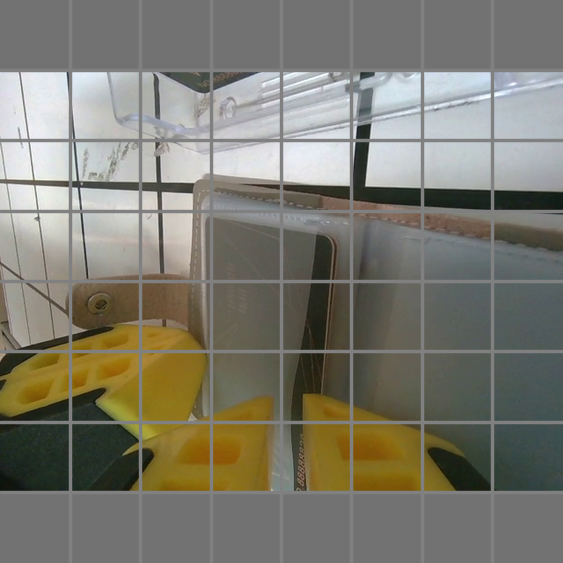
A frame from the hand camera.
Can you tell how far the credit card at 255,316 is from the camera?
10.7 cm
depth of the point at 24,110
26.9 cm
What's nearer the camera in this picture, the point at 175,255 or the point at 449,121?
the point at 449,121
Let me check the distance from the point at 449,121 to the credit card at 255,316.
7.1 cm
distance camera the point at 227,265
11.3 cm
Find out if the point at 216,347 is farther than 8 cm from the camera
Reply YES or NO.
YES
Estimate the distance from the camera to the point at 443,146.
7.3 cm
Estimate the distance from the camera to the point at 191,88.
11.5 cm
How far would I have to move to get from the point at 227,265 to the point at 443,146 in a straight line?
6.9 cm
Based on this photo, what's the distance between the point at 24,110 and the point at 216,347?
27.8 cm
